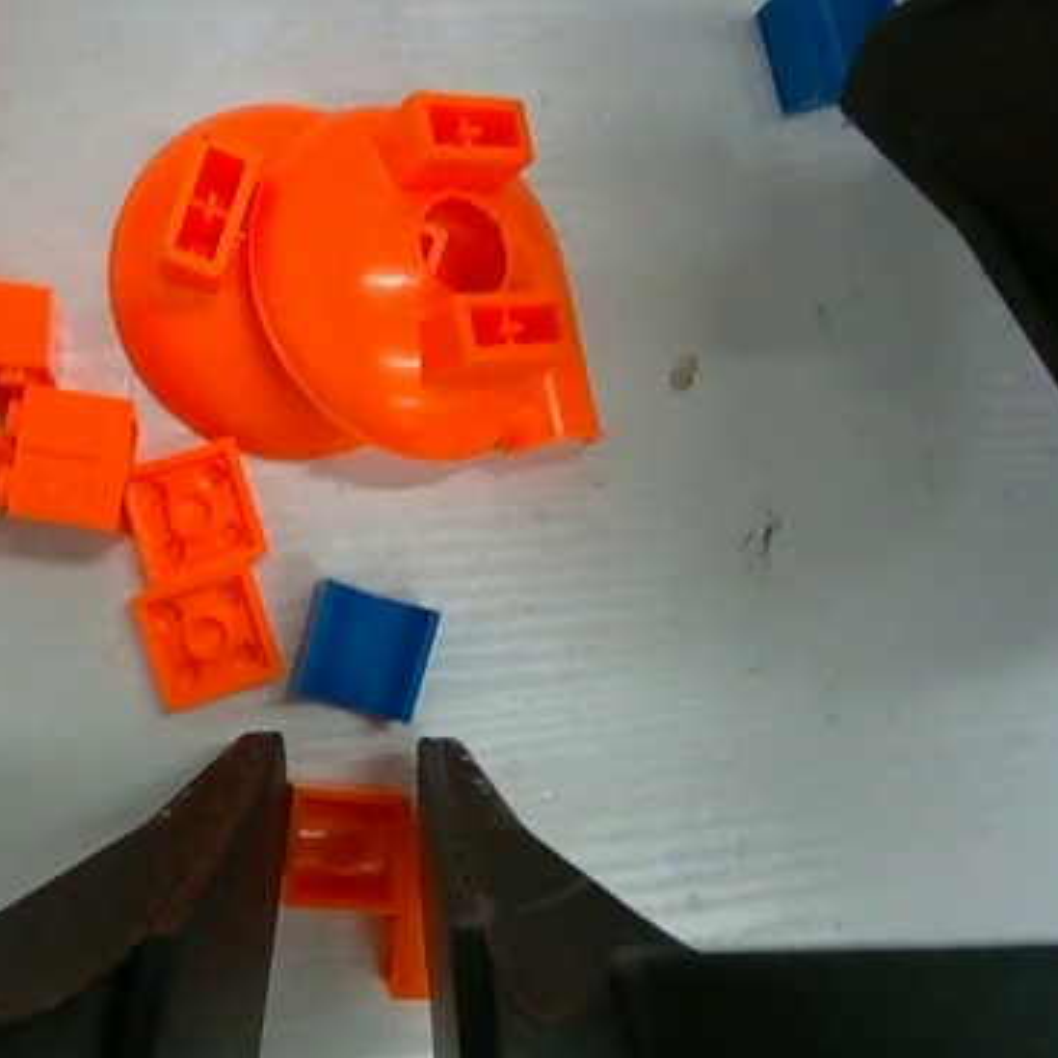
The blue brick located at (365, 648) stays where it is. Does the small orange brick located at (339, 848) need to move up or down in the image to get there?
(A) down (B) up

B

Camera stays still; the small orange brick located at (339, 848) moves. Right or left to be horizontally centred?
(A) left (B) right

B

